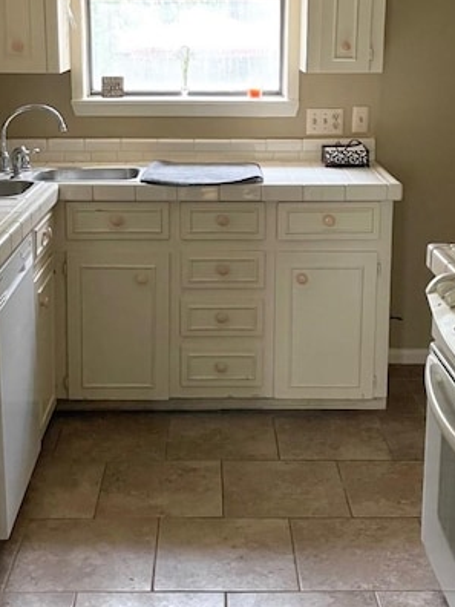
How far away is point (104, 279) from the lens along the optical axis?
11.8 feet

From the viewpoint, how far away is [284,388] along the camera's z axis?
3755mm

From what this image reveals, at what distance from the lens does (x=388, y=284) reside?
362 cm

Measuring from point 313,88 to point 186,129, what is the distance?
1.93ft

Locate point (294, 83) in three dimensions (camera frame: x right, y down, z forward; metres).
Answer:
(0.30, -0.97, 3.99)

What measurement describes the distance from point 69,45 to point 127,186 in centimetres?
86

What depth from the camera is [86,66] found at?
4014mm

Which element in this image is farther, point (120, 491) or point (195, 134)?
point (195, 134)

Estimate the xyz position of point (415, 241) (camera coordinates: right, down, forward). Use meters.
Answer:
(0.85, -0.28, 4.14)

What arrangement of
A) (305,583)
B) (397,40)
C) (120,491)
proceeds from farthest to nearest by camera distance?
(397,40), (120,491), (305,583)

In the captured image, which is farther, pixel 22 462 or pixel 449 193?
pixel 449 193

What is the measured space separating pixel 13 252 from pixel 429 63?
212 centimetres

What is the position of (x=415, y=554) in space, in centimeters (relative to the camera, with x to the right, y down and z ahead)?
(57, 74, 284)

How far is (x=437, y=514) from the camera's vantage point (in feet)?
7.83

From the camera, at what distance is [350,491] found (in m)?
3.20

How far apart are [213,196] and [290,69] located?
0.88 m

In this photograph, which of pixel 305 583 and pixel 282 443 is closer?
pixel 305 583

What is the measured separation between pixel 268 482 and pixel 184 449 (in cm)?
39

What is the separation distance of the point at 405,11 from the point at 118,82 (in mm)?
1289

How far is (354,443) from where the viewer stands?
3.55 m

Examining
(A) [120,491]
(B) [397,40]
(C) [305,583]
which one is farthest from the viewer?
(B) [397,40]

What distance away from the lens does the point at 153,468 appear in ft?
11.0

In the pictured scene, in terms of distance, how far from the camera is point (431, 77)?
3923 millimetres
